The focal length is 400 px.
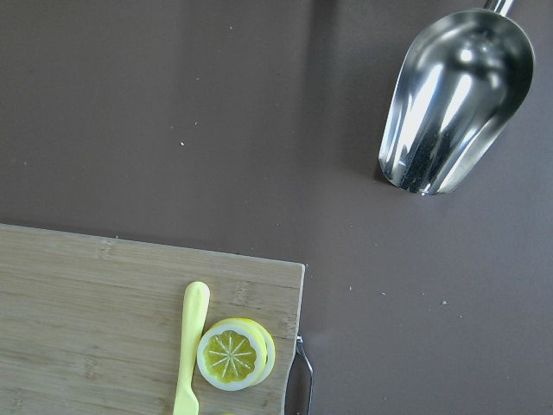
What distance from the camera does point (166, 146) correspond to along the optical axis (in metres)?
0.380

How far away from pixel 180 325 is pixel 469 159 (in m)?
0.282

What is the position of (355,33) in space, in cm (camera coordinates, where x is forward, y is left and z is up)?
(35.8, -7.0, 15.5)

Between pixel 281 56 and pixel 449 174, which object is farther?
pixel 281 56

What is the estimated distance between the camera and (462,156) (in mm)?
320

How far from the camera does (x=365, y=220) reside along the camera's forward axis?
1.159 ft

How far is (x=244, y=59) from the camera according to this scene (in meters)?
0.372

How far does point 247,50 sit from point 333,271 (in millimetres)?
218

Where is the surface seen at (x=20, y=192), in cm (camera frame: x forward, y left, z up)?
(40.0, 25.8, 1.4)

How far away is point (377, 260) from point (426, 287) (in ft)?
0.154

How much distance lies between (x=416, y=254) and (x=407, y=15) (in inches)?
8.30

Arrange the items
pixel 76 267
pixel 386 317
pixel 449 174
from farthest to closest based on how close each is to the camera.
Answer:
pixel 76 267
pixel 386 317
pixel 449 174

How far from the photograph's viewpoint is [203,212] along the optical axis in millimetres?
373

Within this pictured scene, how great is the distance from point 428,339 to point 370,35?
0.271 m

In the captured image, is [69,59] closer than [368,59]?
No

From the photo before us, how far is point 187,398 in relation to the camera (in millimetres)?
348

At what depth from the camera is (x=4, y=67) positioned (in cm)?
40.6

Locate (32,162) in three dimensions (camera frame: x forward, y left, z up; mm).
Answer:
(399, 245, 44)

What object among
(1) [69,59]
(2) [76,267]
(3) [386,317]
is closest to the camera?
(3) [386,317]

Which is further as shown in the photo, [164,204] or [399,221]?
[164,204]

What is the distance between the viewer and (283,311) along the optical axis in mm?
345

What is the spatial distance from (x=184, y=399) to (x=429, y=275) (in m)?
0.238

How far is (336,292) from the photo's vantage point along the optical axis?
35.5 centimetres
